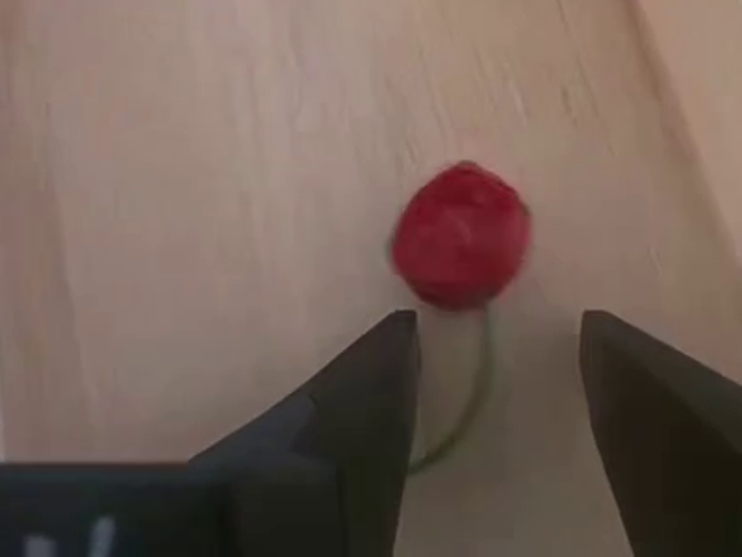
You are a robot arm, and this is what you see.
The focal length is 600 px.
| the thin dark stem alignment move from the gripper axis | 0.6 cm to the left; 1.0 cm down |
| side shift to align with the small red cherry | 0.8 cm to the left |
